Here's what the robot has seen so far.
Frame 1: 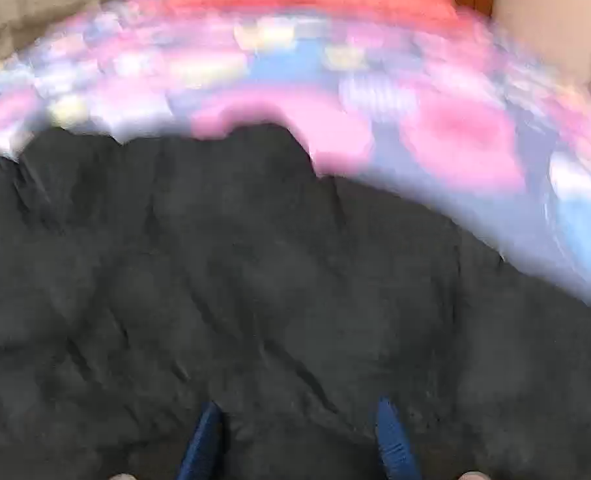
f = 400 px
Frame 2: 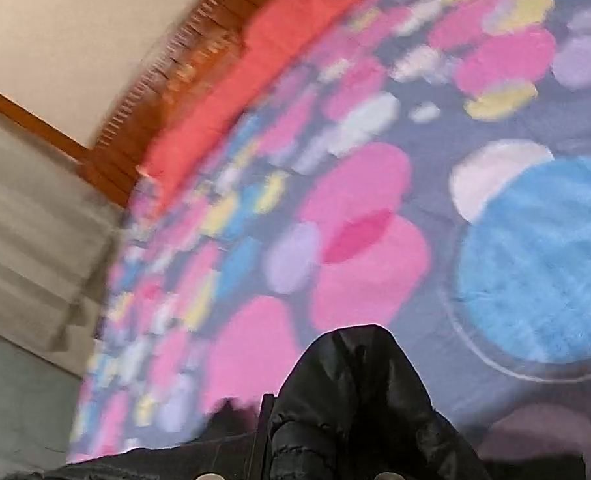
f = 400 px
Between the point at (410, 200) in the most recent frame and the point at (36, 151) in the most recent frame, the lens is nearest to the point at (410, 200) in the most recent frame.
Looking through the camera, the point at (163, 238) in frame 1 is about 191 mm away.
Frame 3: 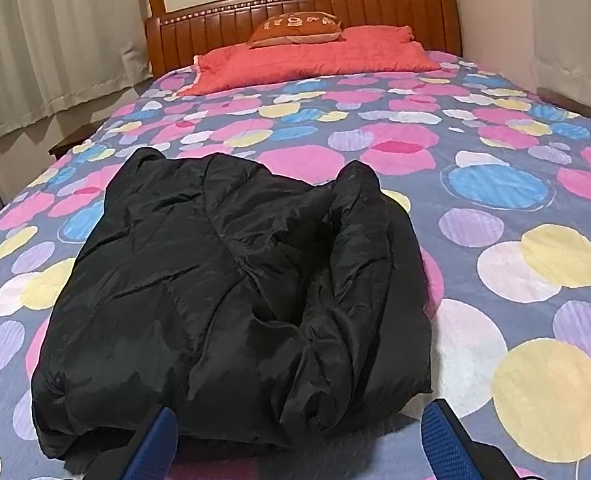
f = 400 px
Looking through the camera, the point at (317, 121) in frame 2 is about 595 mm away.
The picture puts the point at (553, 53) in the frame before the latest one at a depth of 274 mm.
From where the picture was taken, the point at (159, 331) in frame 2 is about 641 mm away.
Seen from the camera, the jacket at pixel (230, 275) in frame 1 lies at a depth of 178 mm.
